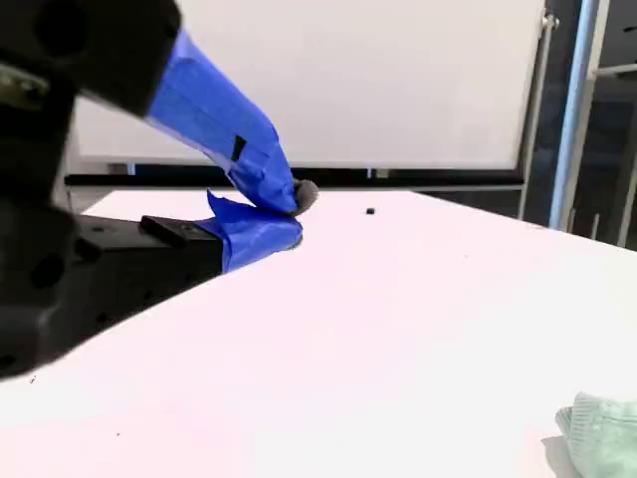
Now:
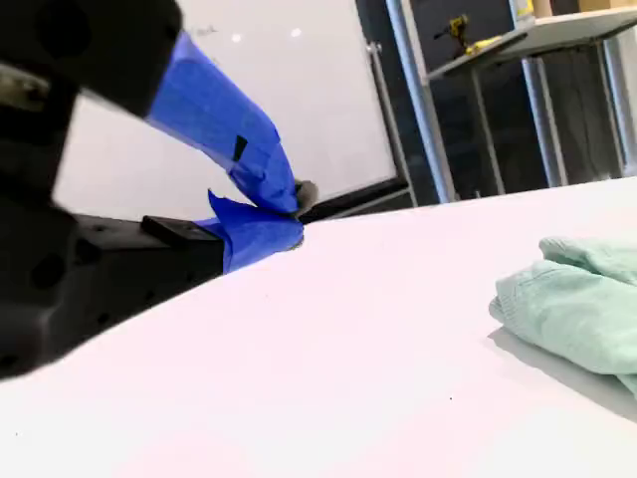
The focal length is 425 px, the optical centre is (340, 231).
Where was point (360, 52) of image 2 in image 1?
[533, 23]
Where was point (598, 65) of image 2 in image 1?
out of view
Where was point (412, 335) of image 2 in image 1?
[454, 395]
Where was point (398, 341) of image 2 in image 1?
[437, 396]
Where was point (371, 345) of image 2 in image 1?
[407, 386]
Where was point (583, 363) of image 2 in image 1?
out of view
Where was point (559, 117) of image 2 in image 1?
out of view
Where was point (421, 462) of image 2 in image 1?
out of view
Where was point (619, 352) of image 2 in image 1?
out of view
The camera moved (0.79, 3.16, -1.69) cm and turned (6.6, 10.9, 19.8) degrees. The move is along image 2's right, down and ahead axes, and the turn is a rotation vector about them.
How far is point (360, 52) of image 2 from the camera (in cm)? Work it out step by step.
In image 1: (533, 23)
Lens distortion: too large to triangulate
Depth by eye ≈ 119.3 cm
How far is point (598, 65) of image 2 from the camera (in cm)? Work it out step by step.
In image 1: out of view, so can't triangulate
Depth by eye ≈ 157.3 cm
